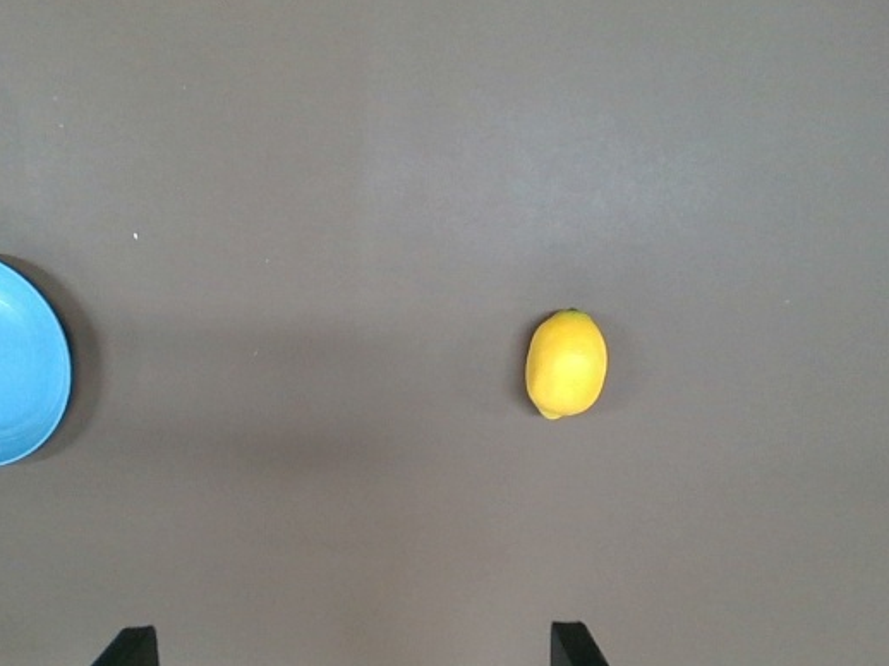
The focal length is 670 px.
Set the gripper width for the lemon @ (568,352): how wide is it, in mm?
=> 62 millimeters
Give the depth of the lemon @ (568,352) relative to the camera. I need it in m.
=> 0.521 meters
